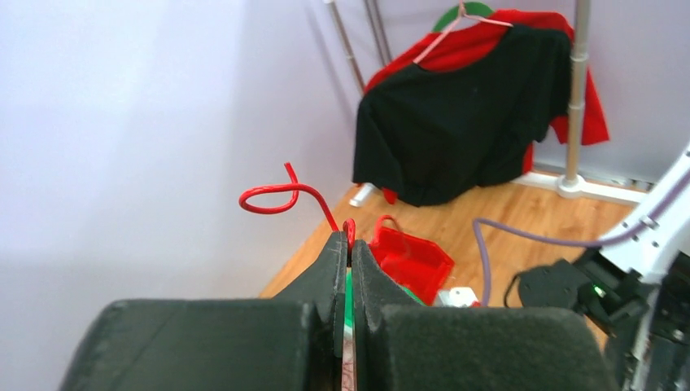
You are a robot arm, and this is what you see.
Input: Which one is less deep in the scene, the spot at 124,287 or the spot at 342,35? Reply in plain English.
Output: Looking at the spot at 124,287 and the spot at 342,35, the camera sits closer to the spot at 124,287.
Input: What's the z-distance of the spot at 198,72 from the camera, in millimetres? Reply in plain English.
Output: Relative to the camera, the spot at 198,72 sits at a depth of 663 millimeters.
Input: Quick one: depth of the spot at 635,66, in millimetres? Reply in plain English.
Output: From where the picture was taken, the spot at 635,66 is about 682 millimeters away.
